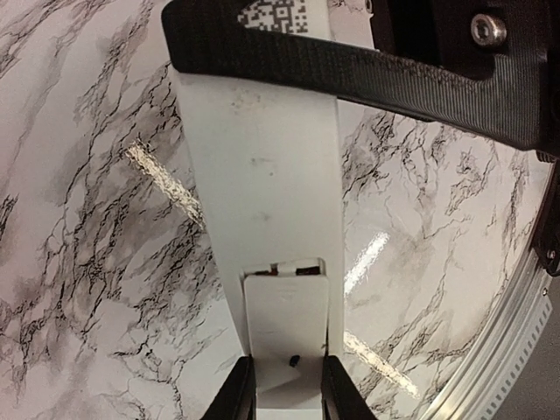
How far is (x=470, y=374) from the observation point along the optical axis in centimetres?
23.0

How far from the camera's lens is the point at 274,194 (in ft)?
0.227

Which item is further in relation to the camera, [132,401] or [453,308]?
[453,308]

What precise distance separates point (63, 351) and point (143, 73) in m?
0.209

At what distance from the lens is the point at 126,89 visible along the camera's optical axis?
0.175 metres

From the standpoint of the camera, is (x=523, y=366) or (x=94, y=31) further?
(x=523, y=366)

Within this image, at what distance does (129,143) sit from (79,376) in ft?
0.568

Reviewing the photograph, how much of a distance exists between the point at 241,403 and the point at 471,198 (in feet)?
0.839

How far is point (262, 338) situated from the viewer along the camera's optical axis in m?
0.087

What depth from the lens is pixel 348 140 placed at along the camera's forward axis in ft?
0.684

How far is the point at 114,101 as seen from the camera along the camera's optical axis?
0.173 m

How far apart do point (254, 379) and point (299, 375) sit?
0.016m

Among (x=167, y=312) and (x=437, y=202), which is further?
(x=437, y=202)

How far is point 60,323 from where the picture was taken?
0.517ft

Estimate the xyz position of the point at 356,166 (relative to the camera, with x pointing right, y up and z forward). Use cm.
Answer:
(5.2, 3.6, 20.9)

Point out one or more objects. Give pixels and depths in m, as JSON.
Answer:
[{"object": "remote control", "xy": [262, 176], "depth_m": 0.067}, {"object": "battery cover", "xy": [286, 324], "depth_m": 0.085}]

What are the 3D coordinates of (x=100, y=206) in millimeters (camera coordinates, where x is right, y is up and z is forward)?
(-122, 7, 169)

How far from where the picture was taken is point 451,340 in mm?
224
